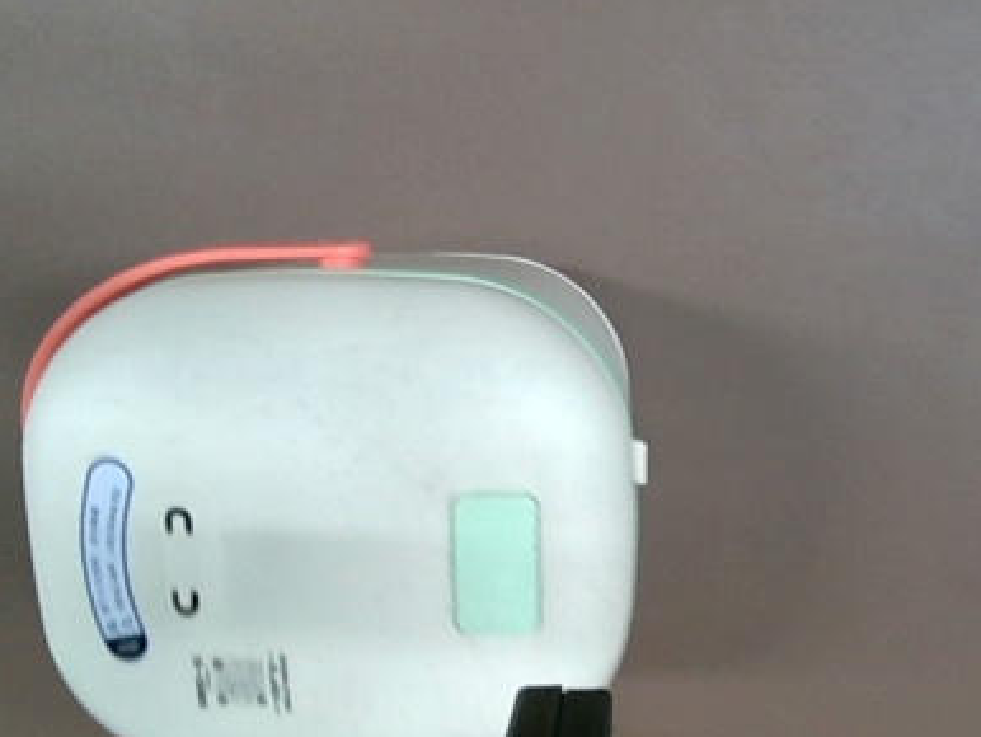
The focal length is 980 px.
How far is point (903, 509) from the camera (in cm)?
47.0
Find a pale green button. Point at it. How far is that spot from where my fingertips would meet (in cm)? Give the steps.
Where the fingertips would meet: at (572, 717), depth ≈ 15.5 cm
Pale green button: at (496, 580), depth ≈ 28.8 cm
Forward = object depth - fingertip depth = 28.8 - 15.5 = 13.3 cm
Right of the fingertips ≈ -3.1 cm
Down from the fingertips ≈ 0.6 cm
Distance = √(forward² + right² + down²) = √(13.3² + (-3.1)² + 0.6²) = 13.7 cm
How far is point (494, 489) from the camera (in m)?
0.284
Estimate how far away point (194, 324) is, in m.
0.282
